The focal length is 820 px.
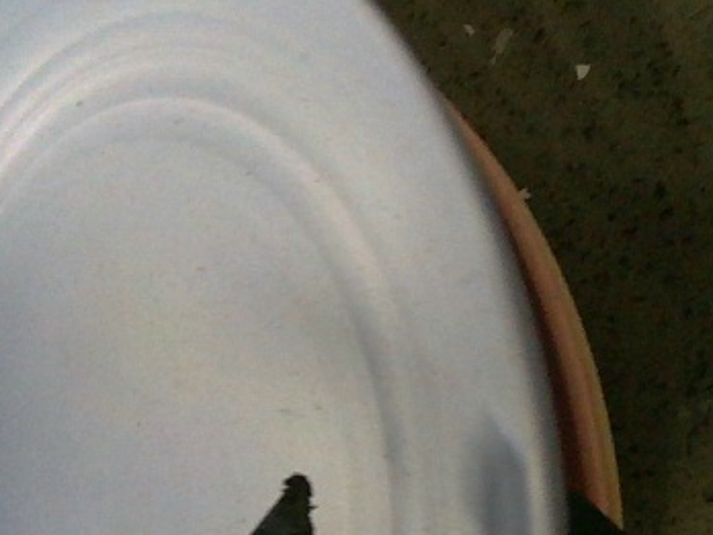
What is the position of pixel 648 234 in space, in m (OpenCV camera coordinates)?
(0.050, -0.006, 0.141)

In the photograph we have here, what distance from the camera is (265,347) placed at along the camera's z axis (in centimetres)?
14.9

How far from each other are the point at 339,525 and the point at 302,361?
0.029 meters

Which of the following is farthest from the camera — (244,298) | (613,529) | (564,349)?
(244,298)

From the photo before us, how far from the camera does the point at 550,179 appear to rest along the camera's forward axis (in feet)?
0.497

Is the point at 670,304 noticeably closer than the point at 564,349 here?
No

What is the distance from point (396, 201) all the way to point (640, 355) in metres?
0.050

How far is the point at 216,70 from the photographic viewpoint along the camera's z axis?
15.6cm

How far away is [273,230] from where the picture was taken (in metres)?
0.152

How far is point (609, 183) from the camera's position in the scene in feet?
0.479

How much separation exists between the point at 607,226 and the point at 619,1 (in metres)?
0.041

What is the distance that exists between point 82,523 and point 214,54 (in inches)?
4.00

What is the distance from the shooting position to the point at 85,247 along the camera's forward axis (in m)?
0.180

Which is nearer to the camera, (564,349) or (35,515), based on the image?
(564,349)

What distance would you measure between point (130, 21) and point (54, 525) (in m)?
0.109

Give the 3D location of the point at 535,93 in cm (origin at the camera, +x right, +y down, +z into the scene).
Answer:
(3.4, -3.2, 15.6)

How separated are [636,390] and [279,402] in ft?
0.204

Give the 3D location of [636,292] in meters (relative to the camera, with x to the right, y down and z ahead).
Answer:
(0.048, 0.004, 0.141)

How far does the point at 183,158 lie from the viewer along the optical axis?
6.47 inches

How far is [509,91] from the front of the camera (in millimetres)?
159

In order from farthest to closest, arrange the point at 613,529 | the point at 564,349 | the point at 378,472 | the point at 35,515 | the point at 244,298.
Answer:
the point at 35,515
the point at 244,298
the point at 378,472
the point at 564,349
the point at 613,529

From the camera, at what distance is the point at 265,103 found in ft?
0.493
